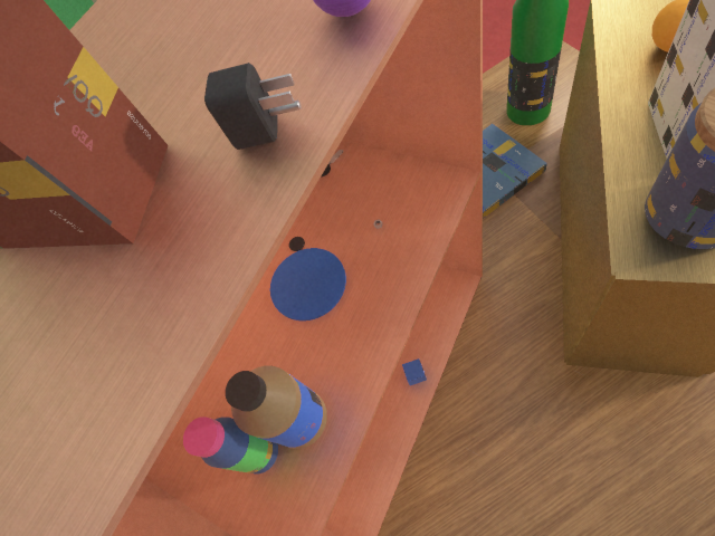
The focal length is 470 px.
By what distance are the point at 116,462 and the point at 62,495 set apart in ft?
0.08

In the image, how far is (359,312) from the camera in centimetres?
52.3

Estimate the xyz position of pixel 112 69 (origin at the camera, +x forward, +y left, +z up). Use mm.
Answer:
(322, 169, 137)

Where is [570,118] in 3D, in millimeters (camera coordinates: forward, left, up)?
(789, -360, 253)

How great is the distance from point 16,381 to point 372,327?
0.34m

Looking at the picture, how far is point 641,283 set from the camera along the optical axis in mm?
461

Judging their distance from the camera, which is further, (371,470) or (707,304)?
(371,470)

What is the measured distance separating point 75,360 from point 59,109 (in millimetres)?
112

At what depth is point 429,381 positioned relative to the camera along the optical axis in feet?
2.51

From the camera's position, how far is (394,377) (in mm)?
781

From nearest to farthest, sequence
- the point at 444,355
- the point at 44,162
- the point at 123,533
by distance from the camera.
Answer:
the point at 44,162, the point at 123,533, the point at 444,355

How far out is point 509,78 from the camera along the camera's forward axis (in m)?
0.90

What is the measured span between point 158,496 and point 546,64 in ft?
2.87

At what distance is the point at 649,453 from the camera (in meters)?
0.66

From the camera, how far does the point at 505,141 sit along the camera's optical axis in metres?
0.93

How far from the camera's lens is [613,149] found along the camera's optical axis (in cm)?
53.0

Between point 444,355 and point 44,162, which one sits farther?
point 444,355
